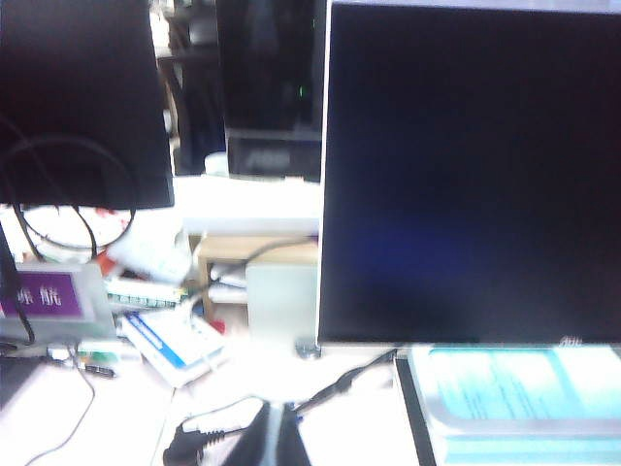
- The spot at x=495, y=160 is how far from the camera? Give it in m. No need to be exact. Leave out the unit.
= 0.37
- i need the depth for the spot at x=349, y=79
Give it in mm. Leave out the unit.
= 338
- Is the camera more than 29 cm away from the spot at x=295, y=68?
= yes
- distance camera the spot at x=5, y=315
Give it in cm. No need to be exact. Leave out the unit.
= 62
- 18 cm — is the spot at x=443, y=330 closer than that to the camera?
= no
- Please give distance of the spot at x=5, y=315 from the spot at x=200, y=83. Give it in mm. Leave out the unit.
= 1501
